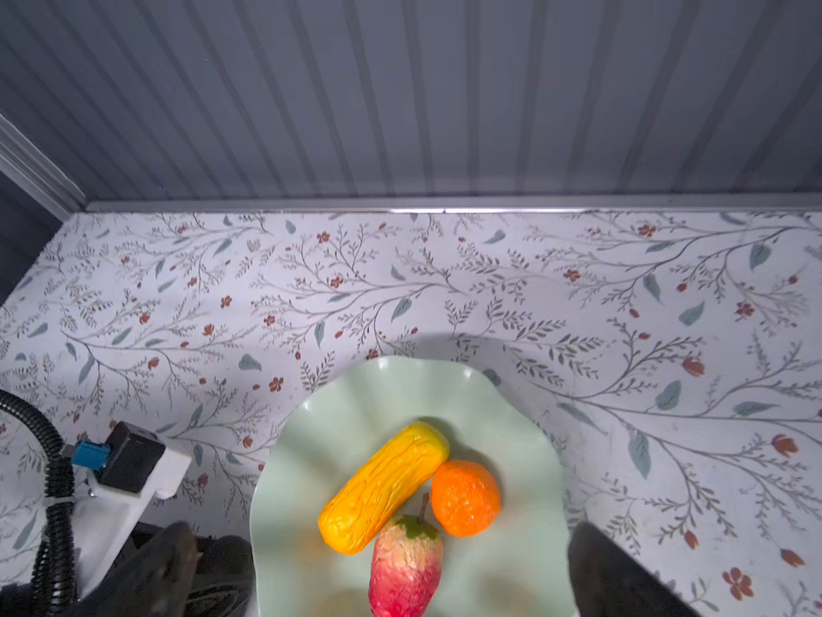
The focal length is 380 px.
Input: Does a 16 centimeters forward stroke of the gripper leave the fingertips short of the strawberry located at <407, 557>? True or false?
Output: false
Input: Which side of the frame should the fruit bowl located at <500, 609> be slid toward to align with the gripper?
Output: left
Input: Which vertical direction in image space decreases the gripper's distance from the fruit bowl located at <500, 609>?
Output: down
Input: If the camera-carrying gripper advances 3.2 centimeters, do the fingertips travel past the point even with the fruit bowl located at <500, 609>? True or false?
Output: false
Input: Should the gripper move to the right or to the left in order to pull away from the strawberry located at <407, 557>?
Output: left
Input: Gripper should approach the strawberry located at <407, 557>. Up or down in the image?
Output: down
